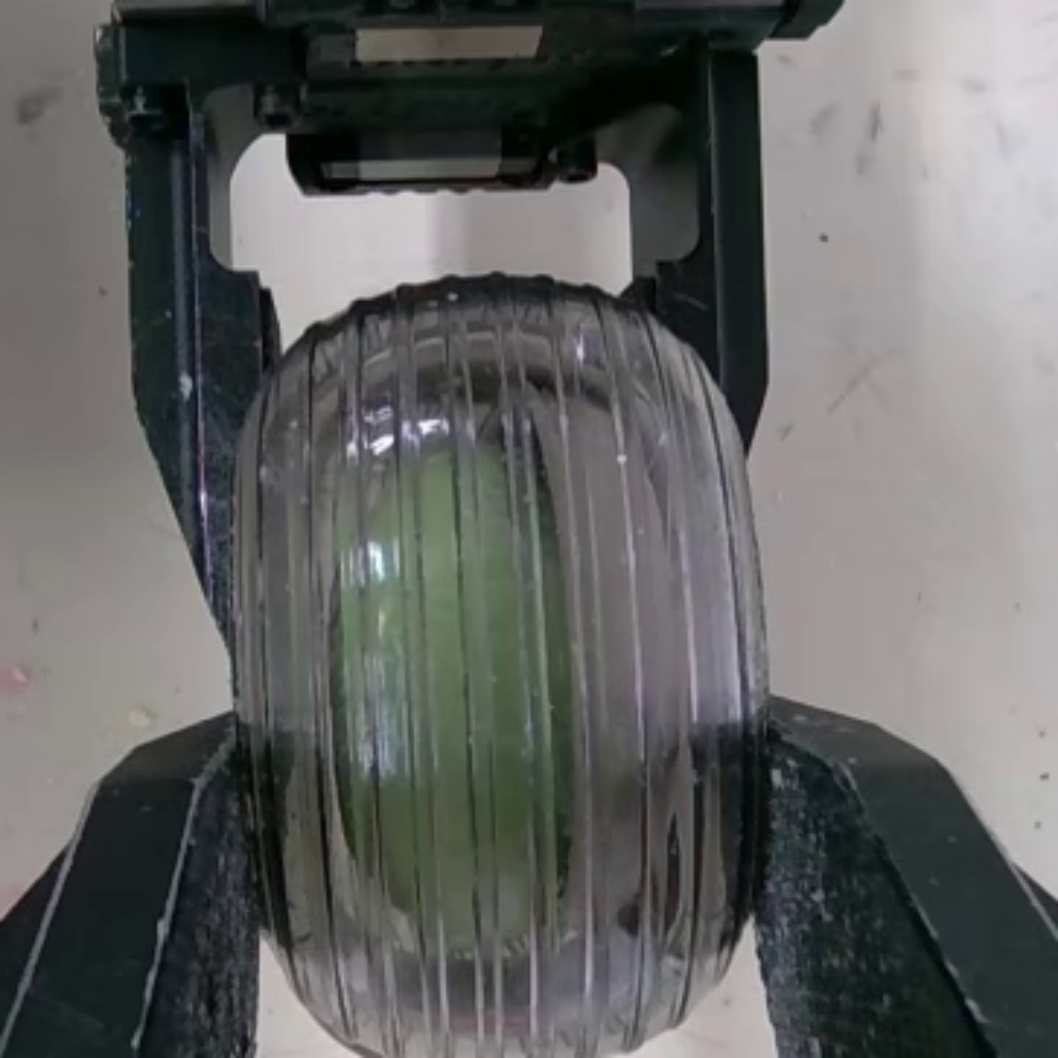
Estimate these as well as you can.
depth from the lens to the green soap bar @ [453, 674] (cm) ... 8.5
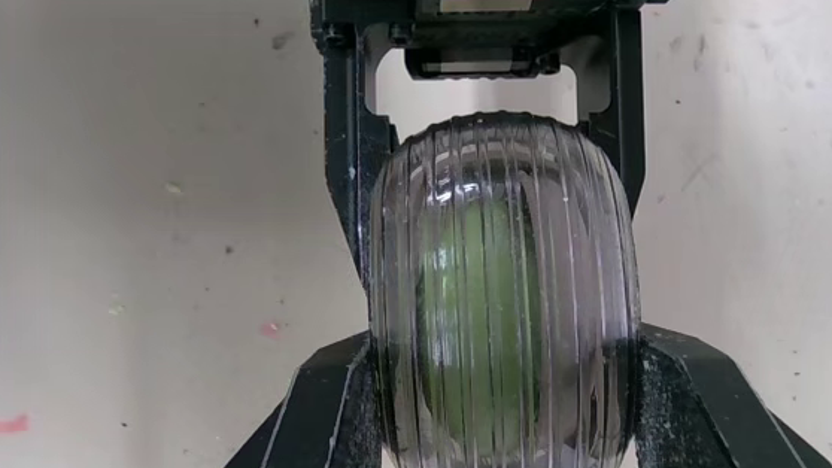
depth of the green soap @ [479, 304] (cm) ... 8.6
